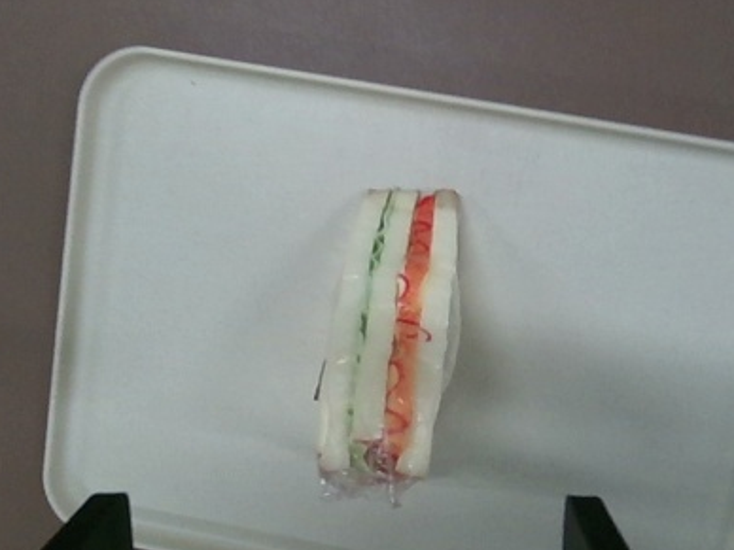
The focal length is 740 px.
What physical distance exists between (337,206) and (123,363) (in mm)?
145

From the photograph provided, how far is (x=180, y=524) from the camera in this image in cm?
41.1

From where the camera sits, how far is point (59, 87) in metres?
0.390

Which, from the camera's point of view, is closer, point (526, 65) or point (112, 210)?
point (526, 65)

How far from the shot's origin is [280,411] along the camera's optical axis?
0.394m

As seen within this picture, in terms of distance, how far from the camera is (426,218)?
13.80 inches

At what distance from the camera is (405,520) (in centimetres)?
39.2

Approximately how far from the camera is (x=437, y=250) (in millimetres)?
337

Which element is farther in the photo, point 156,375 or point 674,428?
point 156,375

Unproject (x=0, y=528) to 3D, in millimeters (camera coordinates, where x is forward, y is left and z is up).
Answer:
(431, 209, -145)

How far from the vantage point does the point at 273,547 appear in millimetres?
405

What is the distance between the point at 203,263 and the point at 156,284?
29mm

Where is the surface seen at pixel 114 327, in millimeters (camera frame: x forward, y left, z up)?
(402, 135, -28)

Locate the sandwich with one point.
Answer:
[390,341]

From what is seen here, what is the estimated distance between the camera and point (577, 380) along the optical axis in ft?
1.210

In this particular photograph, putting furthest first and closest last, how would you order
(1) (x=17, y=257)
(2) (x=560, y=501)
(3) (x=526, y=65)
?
(1) (x=17, y=257)
(2) (x=560, y=501)
(3) (x=526, y=65)

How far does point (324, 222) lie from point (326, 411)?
113 mm

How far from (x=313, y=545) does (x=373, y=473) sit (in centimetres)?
13.6
